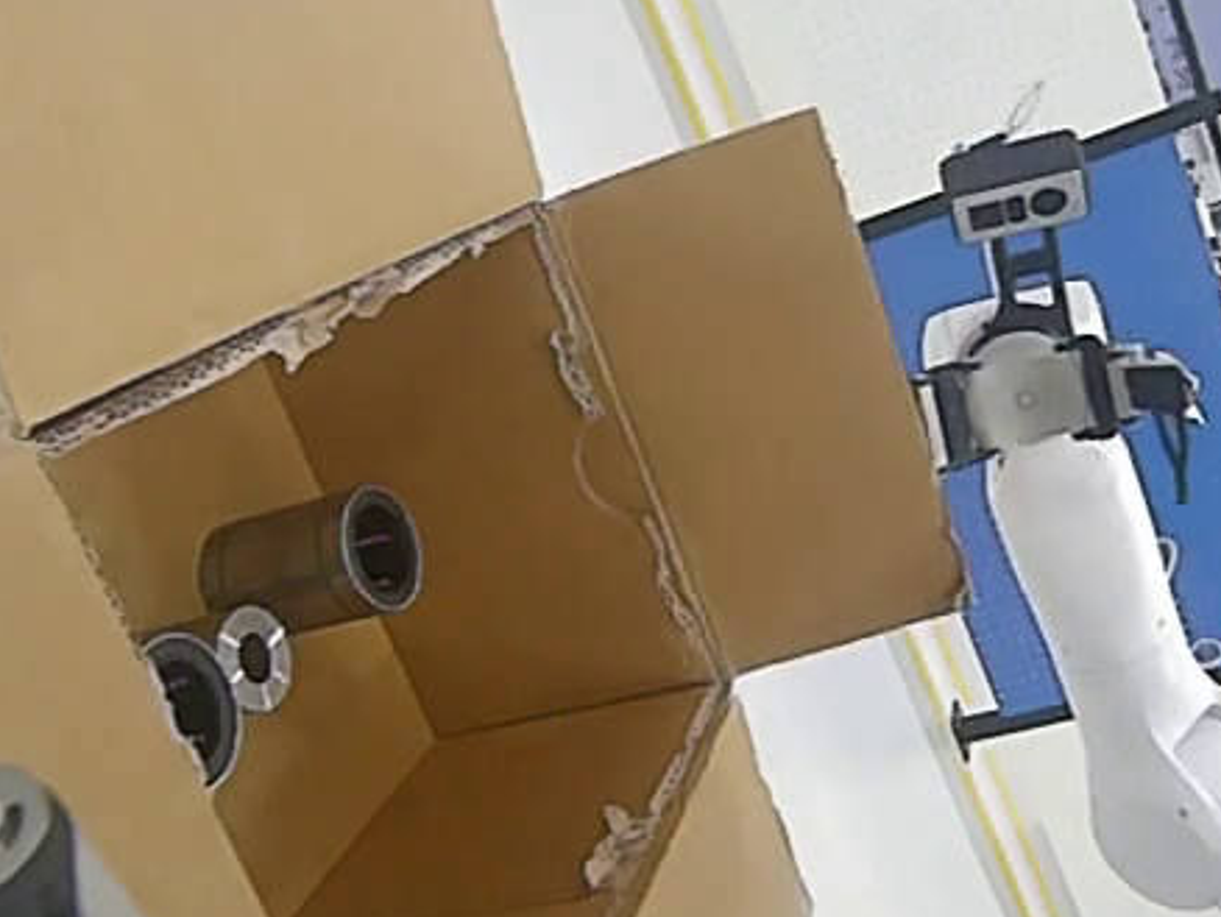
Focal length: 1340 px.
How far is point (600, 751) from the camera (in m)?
0.577
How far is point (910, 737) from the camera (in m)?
3.556
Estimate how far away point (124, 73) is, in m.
0.308
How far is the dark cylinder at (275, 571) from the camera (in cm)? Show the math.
True span ≈ 8.5 cm
Edge pixels: (198, 587), (416, 542)
Span in pixels = sqrt((416 - 198)^2 + (587 - 542)^2) = 223 px
Depth = focal length * true span / span in pixels = 1340 * 8.5 / 223 = 51.1 cm
